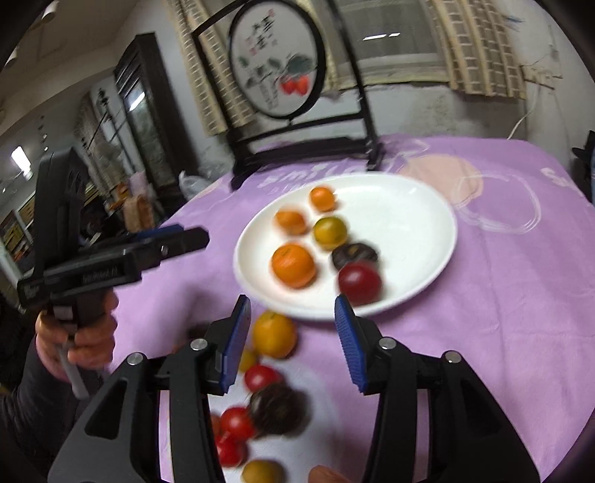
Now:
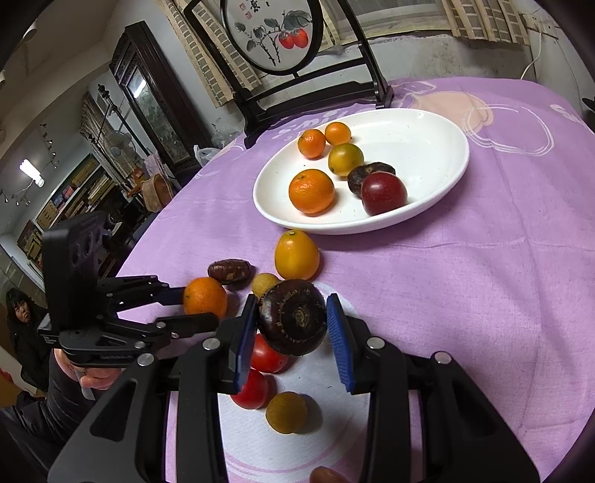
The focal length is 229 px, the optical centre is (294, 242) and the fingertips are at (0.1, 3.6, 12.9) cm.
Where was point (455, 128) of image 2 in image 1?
[444, 209]
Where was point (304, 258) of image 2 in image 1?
[281, 342]
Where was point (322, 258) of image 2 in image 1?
[298, 338]
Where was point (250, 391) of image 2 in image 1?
[227, 455]
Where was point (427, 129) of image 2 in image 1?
[417, 205]
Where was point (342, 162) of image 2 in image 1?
[326, 237]
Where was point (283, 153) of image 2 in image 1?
[267, 213]
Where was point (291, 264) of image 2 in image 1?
[268, 345]
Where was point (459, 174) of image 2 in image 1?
[442, 266]
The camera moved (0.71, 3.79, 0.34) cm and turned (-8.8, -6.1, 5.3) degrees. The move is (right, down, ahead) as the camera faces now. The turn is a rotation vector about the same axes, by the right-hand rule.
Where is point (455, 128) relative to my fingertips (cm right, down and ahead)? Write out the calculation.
Same point in image 1: (444, 209)
Lens distortion: too large to triangulate
Depth by eye ≈ 18.0 cm
Right of the camera ≈ 17.5 cm
Down from the camera ≈ -12.4 cm
From the fingertips = (right, down, depth) - fingertips = (17.5, -12.4, 18.0) - (0.1, 3.6, 12.9) = (17.4, -16.0, 5.1) cm
Would the fingertips close on that exact spot? no
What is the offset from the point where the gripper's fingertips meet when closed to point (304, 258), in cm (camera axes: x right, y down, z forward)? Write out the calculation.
Same point in image 1: (281, 342)
Lens distortion: too large to triangulate
Depth by eye ≈ 17.1 cm
Right of the camera = (x - centre x) · depth / focal length = (304 - 294) · 17.1 / 229 = 0.7 cm
Down from the camera = (y - centre y) · depth / focal length = (258 - 242) · 17.1 / 229 = 1.2 cm
From the fingertips = (right, down, depth) - fingertips = (0.7, 1.2, 17.1) - (0.1, 3.6, 12.9) = (0.6, -2.4, 4.2) cm
Would the fingertips close on that exact spot? no
